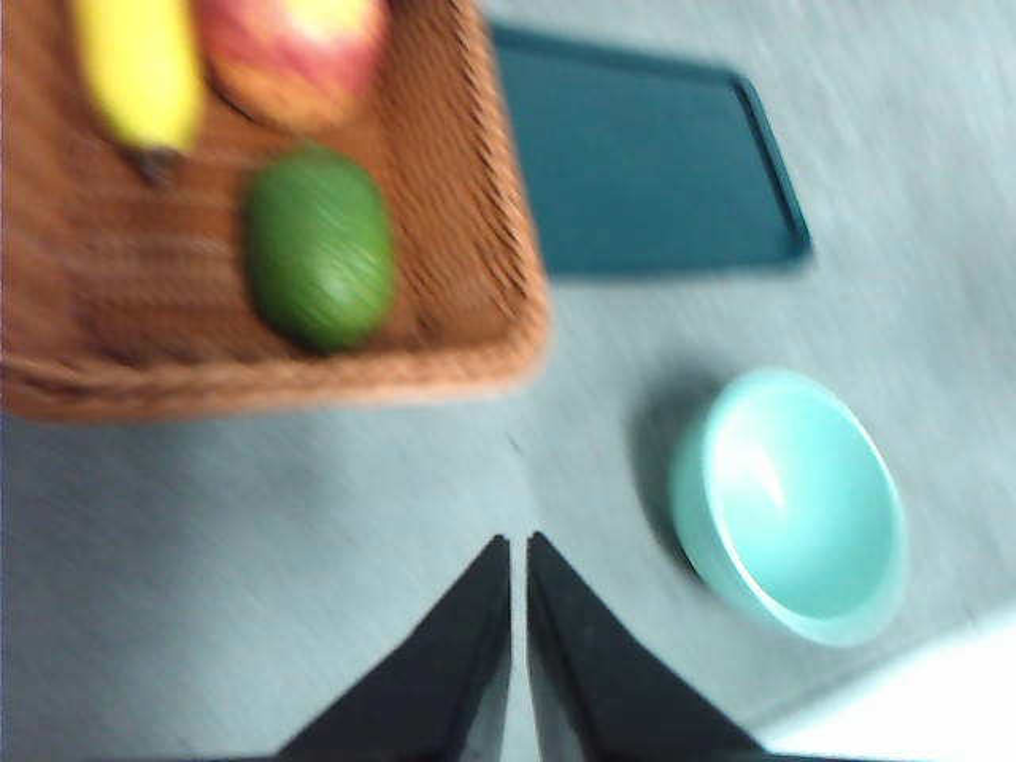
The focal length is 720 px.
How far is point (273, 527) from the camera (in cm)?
27.2
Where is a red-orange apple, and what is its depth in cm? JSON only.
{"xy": [297, 54], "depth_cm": 27.5}
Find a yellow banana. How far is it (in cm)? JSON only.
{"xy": [140, 72], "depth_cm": 25.6}
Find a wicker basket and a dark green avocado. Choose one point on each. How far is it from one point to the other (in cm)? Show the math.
Wicker basket: pixel (478, 304), depth ≈ 30.2 cm
Dark green avocado: pixel (319, 245), depth ≈ 25.5 cm
Difference in the image plane ≈ 5.6 cm
Depth difference = 30.2 - 25.5 = 4.7 cm
Total distance = sqrt(difference in the image plane^2 + depth difference^2) = sqrt(5.6^2 + 4.7^2) = 7.3 cm
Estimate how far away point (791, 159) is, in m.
0.52
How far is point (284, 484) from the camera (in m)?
0.28
